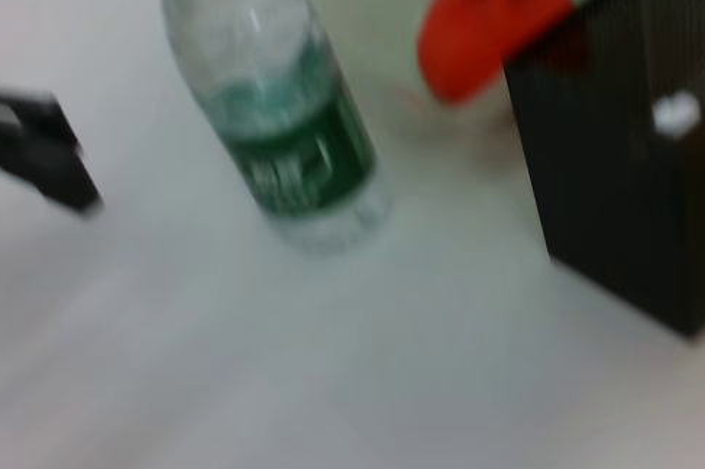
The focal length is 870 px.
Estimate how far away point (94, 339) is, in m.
0.411
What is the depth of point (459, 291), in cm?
37.0
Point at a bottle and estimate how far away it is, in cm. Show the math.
Position in the image: (272, 107)
Edge pixels: (189, 87), (316, 15)
Size in pixels = √((316 − 189)² + (87 − 15)²) = 146 px
True size ≈ 5.7 cm
Distance = focal length × true size / size in pixels = 870 × 5.7 / 146 = 34.0 cm
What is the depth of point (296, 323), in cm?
38.3
